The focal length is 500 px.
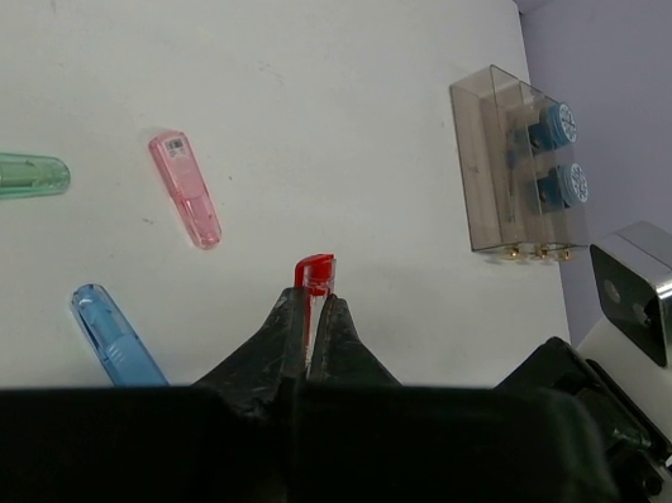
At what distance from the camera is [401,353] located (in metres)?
0.489

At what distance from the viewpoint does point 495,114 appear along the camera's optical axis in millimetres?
715

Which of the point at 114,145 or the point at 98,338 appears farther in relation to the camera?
the point at 114,145

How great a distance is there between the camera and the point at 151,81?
35.0 centimetres

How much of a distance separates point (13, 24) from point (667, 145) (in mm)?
809

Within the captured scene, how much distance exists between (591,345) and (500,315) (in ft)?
1.446

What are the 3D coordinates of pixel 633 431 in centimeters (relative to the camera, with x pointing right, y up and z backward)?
(10.0, -6.1, -16.5)

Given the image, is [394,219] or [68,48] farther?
[394,219]

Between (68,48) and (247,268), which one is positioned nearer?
(68,48)

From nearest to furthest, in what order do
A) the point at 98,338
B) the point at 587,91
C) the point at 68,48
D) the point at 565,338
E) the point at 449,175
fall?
1. the point at 98,338
2. the point at 68,48
3. the point at 449,175
4. the point at 565,338
5. the point at 587,91

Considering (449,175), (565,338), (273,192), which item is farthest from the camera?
(565,338)

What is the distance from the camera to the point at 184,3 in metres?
0.380

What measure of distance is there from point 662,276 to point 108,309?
0.918 ft

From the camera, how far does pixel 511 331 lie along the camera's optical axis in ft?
2.121

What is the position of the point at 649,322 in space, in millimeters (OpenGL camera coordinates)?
(110, -25, -172)

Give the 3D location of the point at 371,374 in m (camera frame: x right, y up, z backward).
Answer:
(0.006, -0.021, -0.085)

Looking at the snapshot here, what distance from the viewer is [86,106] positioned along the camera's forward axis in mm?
316

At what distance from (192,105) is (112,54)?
6.3 cm

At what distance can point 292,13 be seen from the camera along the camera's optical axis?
0.462 metres

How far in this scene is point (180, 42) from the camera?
0.372 metres

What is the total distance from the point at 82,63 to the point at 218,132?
0.101m

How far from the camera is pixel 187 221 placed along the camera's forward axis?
34.8cm

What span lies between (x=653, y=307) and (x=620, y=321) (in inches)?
1.02
